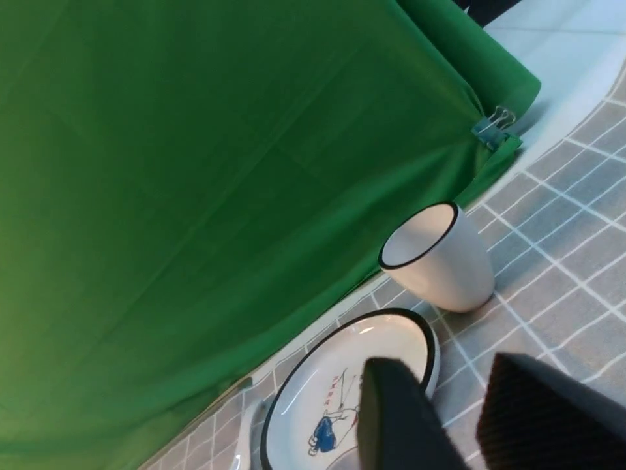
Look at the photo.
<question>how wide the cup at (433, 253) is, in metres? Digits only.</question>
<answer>0.094</answer>
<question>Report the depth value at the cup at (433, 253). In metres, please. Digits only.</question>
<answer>0.460</answer>
